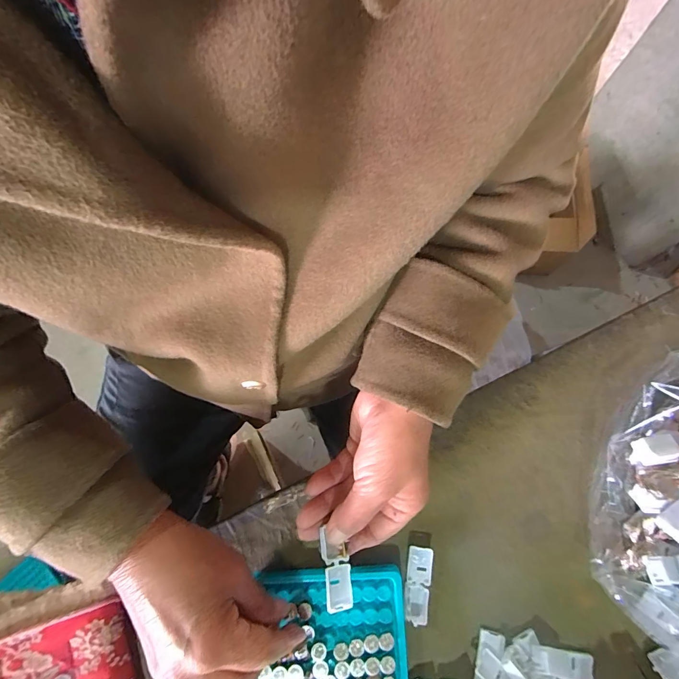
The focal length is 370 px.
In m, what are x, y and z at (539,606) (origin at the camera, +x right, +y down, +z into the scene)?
(0.165, 0.220, 0.300)

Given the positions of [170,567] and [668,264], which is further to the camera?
[668,264]

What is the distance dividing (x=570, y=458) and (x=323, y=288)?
28.3cm

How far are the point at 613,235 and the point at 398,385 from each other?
3.937ft

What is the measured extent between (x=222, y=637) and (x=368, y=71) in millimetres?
299

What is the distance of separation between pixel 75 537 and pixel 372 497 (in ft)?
0.60

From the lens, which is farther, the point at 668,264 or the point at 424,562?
the point at 668,264

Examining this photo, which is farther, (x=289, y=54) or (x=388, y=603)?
(x=388, y=603)

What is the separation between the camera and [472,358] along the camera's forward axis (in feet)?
0.82

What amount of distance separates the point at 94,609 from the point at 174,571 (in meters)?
0.12

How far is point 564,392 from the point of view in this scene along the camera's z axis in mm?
342

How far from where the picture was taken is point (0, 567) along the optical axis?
2.307ft

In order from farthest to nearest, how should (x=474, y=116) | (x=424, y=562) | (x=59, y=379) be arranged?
(x=424, y=562), (x=59, y=379), (x=474, y=116)

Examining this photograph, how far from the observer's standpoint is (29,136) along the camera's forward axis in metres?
0.10

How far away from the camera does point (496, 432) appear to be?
334mm

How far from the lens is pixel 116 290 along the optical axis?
187 mm

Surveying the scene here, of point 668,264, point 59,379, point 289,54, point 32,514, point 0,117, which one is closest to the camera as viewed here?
point 0,117

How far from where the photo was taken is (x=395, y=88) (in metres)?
0.15

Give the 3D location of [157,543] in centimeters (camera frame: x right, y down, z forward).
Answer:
(-11.4, 12.7, 22.9)

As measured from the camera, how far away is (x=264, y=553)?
0.31 metres

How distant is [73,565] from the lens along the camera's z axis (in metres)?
0.22

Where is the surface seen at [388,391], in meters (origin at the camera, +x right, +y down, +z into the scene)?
(0.033, 0.035, 0.246)

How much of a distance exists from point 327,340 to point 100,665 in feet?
0.98
